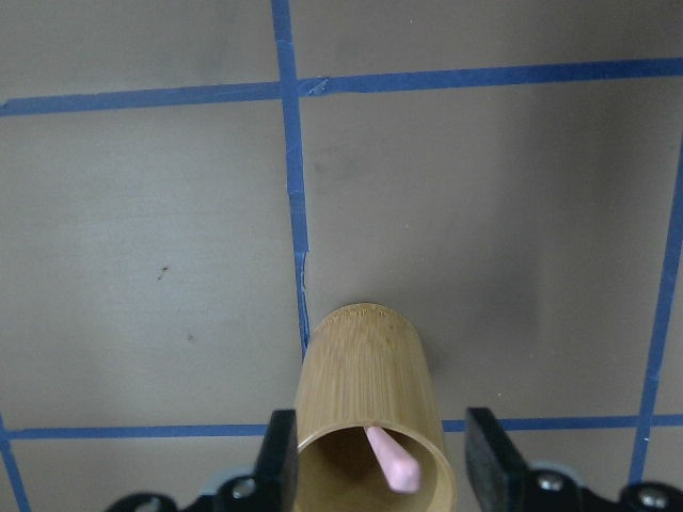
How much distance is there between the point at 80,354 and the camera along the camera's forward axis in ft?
1.16

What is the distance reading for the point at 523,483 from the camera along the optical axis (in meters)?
0.11

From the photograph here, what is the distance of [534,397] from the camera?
13.81 inches

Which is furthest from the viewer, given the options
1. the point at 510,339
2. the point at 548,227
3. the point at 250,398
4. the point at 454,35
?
the point at 250,398

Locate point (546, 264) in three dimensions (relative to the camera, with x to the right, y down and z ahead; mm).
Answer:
(129, 7, 320)

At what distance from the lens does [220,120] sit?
299 mm

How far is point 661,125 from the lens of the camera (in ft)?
0.95

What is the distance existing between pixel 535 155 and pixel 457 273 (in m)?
0.09

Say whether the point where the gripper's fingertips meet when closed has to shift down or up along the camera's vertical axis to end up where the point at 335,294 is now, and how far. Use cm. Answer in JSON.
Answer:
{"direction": "up", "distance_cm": 3.2}

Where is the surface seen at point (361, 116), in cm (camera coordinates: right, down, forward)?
(0.8, -8.2, 29.6)

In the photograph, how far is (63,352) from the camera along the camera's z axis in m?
0.35

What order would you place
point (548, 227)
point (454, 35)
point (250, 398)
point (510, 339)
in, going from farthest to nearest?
point (250, 398) → point (510, 339) → point (548, 227) → point (454, 35)

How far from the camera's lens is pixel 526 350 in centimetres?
34.0

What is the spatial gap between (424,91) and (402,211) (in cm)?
7.3

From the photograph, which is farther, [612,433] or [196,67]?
[612,433]

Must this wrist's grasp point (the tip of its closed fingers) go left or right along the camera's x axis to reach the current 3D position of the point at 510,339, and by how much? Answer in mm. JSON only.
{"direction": "right", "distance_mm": 101}

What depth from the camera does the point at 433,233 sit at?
317 mm

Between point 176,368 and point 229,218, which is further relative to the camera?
point 176,368

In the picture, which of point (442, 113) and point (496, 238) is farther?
point (496, 238)

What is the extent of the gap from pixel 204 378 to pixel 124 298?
8.0cm

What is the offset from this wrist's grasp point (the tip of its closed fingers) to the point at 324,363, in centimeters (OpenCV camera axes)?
(-2.3, 0.1, 11.1)

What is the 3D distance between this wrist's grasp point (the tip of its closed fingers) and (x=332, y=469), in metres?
0.14

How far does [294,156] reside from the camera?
305 mm

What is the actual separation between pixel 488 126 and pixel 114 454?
1.189 ft

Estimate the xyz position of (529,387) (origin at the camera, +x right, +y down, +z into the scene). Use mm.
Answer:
(129, 95, 349)

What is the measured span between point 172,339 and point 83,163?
131mm

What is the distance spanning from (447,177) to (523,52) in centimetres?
8.2
